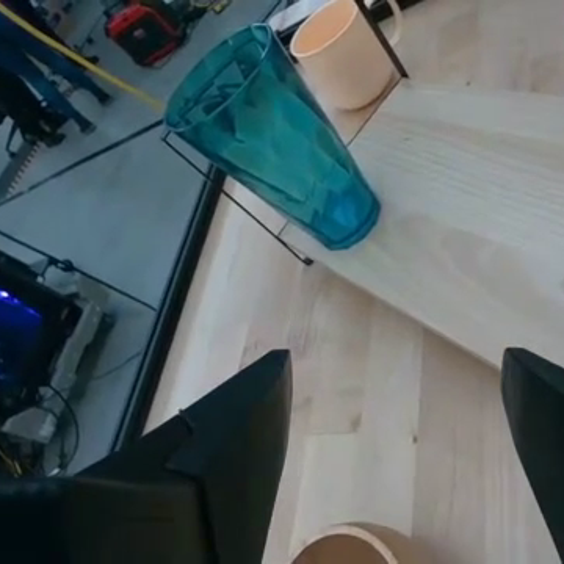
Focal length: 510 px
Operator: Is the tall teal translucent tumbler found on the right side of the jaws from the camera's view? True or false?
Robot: False.
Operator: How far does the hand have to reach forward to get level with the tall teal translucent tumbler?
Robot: 21.2 cm.
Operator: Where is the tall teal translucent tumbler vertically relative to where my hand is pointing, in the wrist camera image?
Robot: 5.1 cm up.
